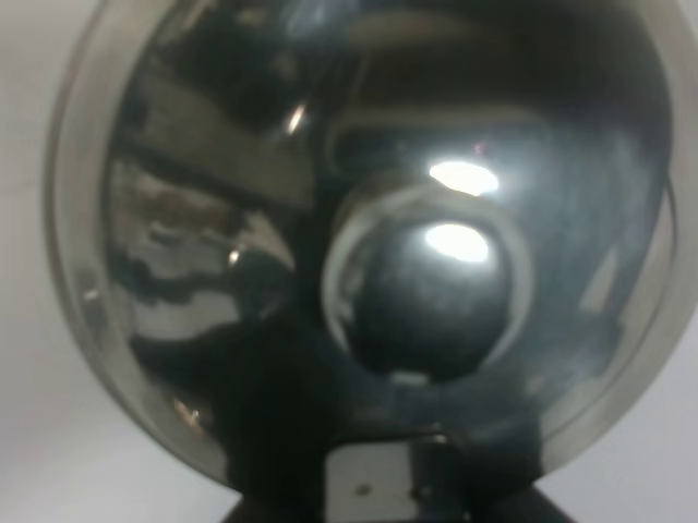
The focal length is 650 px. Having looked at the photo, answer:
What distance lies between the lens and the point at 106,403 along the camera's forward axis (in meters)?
0.21

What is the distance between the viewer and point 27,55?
0.14 m

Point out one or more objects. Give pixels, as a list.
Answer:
- round knob (432, 290)

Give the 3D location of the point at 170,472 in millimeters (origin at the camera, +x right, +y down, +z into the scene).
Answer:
(-69, 80, 257)

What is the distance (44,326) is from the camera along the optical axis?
178 millimetres

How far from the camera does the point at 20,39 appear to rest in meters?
0.14

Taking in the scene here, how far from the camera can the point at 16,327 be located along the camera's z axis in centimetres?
17.1

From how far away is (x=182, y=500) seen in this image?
0.27 m

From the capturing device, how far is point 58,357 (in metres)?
0.19

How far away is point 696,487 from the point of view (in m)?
0.27
